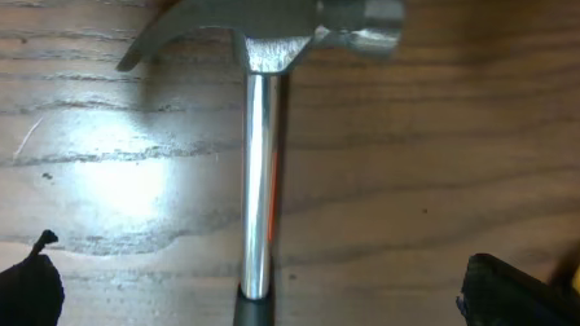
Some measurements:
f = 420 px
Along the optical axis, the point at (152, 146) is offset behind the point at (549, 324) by 5.2 centimetres.
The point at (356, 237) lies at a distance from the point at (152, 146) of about 7.4 centimetres.
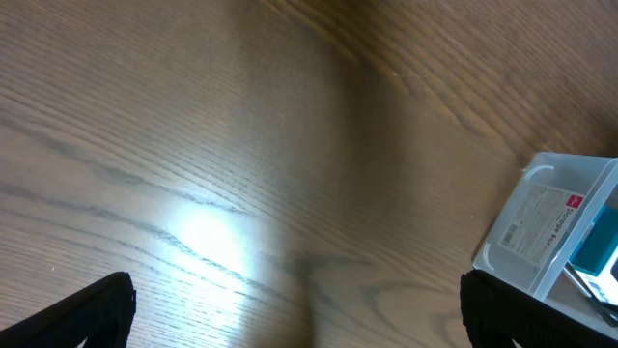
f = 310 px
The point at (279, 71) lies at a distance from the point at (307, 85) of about 3.0 centimetres.
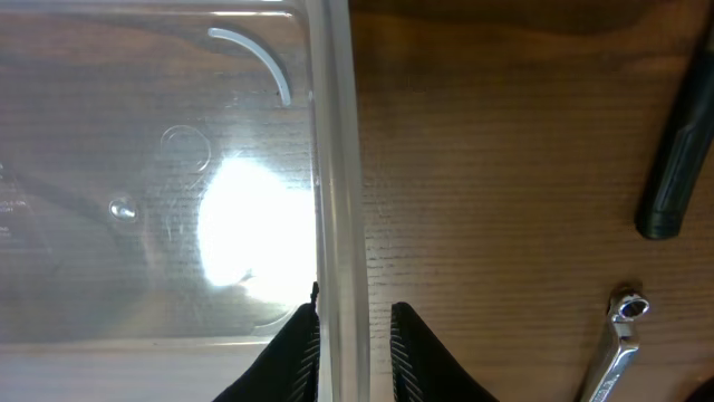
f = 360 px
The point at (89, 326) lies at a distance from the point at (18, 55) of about 13.1 centimetres.
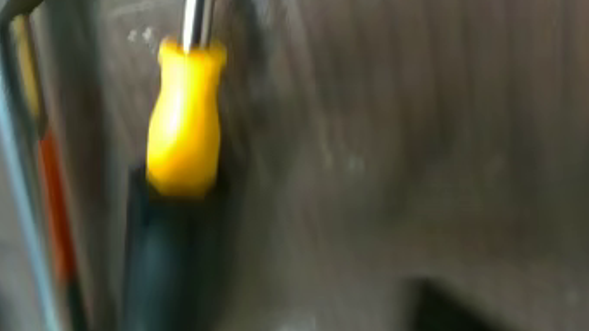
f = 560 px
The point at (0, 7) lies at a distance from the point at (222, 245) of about 6.6 centimetres.
